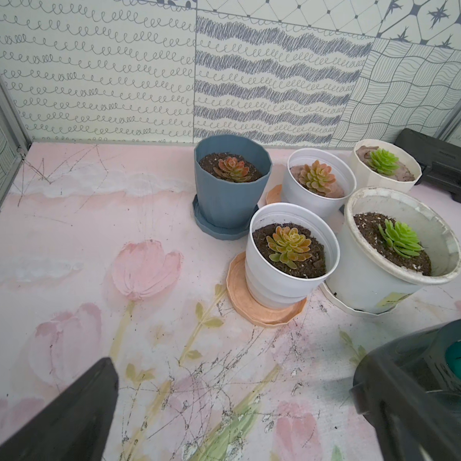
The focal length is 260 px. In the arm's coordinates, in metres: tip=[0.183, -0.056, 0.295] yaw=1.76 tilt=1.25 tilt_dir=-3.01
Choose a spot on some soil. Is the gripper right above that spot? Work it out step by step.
Soil: pixel (311, 267)
Where the gripper would land: (206, 454)
Offset right in the image ~ 0.128 m
Offset up in the image ~ 0.185 m
Image right, in the arm's axes = (cos(yaw), sin(yaw)) = (cos(1.76), sin(1.76)) = (-0.188, 0.982)
Image up, in the arm's axes = (-sin(yaw), cos(yaw)) = (-0.982, -0.188)
Move = offset right * image right + offset up * image up = 0.128 * (-0.188, 0.982) + 0.185 * (-0.982, -0.188) = (-0.206, 0.091) m
New position = tip + move = (0.183, -0.056) + (-0.206, 0.091) = (-0.023, 0.035) m
Distance to move = sqrt((-0.206)**2 + 0.091**2) = 0.225 m
Lined up (within 0.02 m)? 0.225 >= 0.02, so no
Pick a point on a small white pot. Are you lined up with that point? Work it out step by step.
Small white pot: pixel (278, 290)
Where the gripper would land: (206, 454)
Offset right in the image ~ 0.076 m
Offset up in the image ~ 0.148 m
Image right, in the arm's axes = (cos(yaw), sin(yaw)) = (cos(1.76), sin(1.76)) = (-0.188, 0.982)
Image up, in the arm's axes = (-sin(yaw), cos(yaw)) = (-0.982, -0.188)
Move = offset right * image right + offset up * image up = 0.076 * (-0.188, 0.982) + 0.148 * (-0.982, -0.188) = (-0.160, 0.047) m
New position = tip + move = (0.183, -0.056) + (-0.160, 0.047) = (0.023, -0.009) m
Distance to move = sqrt((-0.160)**2 + 0.047**2) = 0.167 m
Lined up (within 0.02 m)? 0.167 >= 0.02, so no
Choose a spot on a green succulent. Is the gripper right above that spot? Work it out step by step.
Green succulent: pixel (398, 234)
Where the gripper would land: (206, 454)
Offset right in the image ~ 0.257 m
Offset up in the image ~ 0.227 m
Image right, in the arm's axes = (cos(yaw), sin(yaw)) = (cos(1.76), sin(1.76)) = (-0.188, 0.982)
Image up, in the arm's axes = (-sin(yaw), cos(yaw)) = (-0.982, -0.188)
Move = offset right * image right + offset up * image up = 0.257 * (-0.188, 0.982) + 0.227 * (-0.982, -0.188) = (-0.271, 0.210) m
New position = tip + move = (0.183, -0.056) + (-0.271, 0.210) = (-0.088, 0.154) m
Distance to move = sqrt((-0.271)**2 + 0.210**2) = 0.343 m
Lined up (within 0.02 m)? 0.343 >= 0.02, so no
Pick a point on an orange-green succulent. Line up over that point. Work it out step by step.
Orange-green succulent: pixel (288, 242)
Where the gripper would land: (206, 454)
Offset right in the image ~ 0.089 m
Offset up in the image ~ 0.202 m
Image right, in the arm's axes = (cos(yaw), sin(yaw)) = (cos(1.76), sin(1.76)) = (-0.188, 0.982)
Image up, in the arm's axes = (-sin(yaw), cos(yaw)) = (-0.982, -0.188)
Move = offset right * image right + offset up * image up = 0.089 * (-0.188, 0.982) + 0.202 * (-0.982, -0.188) = (-0.215, 0.049) m
New position = tip + move = (0.183, -0.056) + (-0.215, 0.049) = (-0.032, -0.007) m
Distance to move = sqrt((-0.215)**2 + 0.049**2) = 0.221 m
Lined up to begin with (within 0.02 m)? 0.221 >= 0.02, so no
